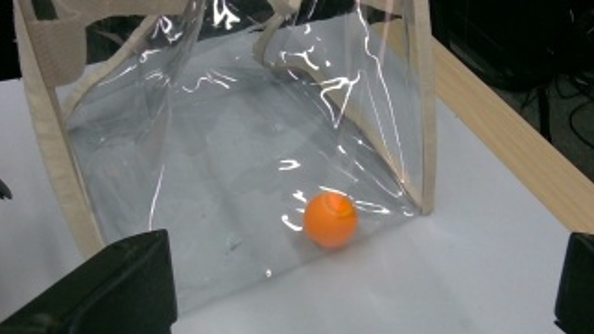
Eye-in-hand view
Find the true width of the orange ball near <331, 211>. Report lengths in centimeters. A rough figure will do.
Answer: 4 cm
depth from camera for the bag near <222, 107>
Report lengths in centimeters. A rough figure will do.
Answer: 38 cm
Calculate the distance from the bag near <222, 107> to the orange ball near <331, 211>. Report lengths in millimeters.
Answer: 172 mm
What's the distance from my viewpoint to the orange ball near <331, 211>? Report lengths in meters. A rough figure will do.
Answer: 0.29 m
